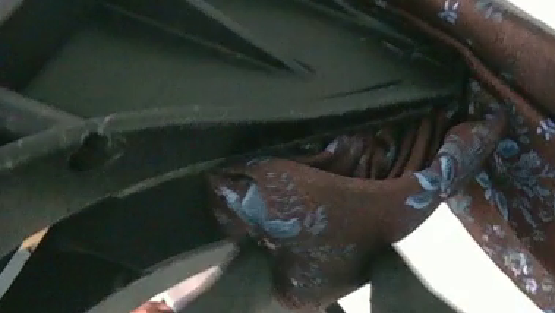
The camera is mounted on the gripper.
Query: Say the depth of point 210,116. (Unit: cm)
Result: 11.4
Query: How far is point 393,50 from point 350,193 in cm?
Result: 3.7
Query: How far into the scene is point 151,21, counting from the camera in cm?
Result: 12.9
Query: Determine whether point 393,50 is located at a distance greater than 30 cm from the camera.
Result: No.
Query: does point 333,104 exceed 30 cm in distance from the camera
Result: No.
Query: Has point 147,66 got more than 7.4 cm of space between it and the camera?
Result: Yes.
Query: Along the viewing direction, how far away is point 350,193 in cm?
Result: 11.7
